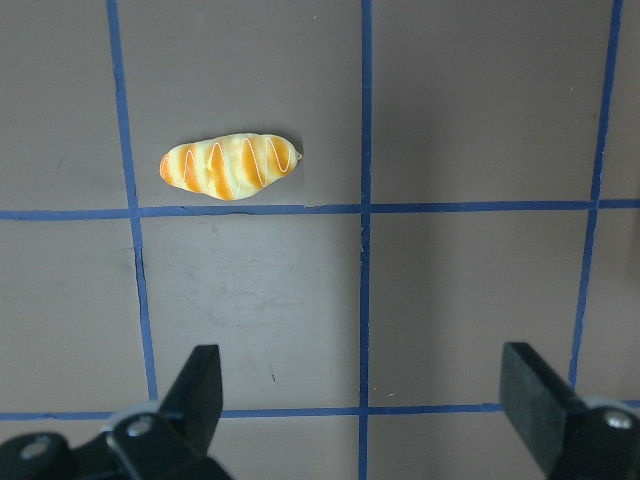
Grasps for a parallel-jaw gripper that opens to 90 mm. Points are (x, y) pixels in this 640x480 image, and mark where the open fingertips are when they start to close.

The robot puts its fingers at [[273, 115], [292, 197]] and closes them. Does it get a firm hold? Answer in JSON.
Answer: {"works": false, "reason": "off_balance"}

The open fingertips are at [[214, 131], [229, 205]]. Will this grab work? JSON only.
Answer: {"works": true}

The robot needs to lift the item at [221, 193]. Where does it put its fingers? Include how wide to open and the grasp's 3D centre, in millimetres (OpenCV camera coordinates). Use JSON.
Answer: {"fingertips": [[221, 125], [241, 207]], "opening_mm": 83, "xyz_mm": [-96, -71, 466]}

